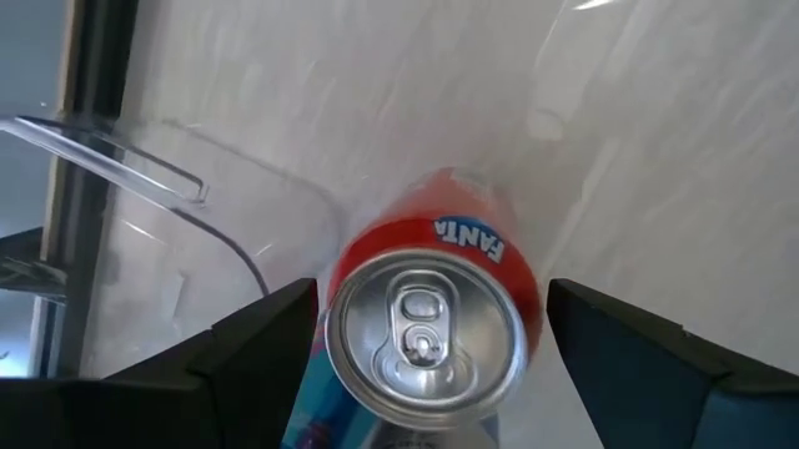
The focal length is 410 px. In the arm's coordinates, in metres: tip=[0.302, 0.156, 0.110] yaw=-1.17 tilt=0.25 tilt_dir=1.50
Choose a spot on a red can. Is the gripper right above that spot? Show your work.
Red can: pixel (430, 331)
Where the gripper would land: (439, 298)
Offset right in the picture ≈ 0.000 m
Offset up in the picture ≈ -0.002 m
Picture right, in the arm's axes = (cos(yaw), sin(yaw)) = (cos(-1.17), sin(-1.17)) = (0.390, -0.921)
Picture up, in the arm's axes = (-sin(yaw), cos(yaw)) = (0.921, 0.390)
Move = offset right × picture right + offset up × picture up = 0.000 × (0.390, -0.921) + (-0.002) × (0.921, 0.390) = (-0.002, -0.001) m
Goal = tip + move = (0.302, 0.156) + (-0.002, -0.001) = (0.300, 0.155) m
Distance to move = √((-0.002)² + (-0.001)²) = 0.002 m
Lined up (within 0.02 m)? 0.002 < 0.02, so yes
